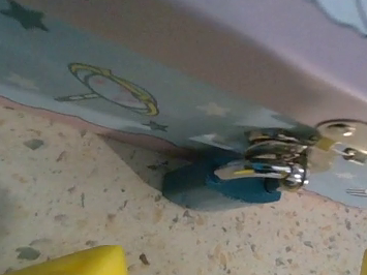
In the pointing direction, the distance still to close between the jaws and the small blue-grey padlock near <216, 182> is 0.013 metres.
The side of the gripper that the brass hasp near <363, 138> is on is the right.
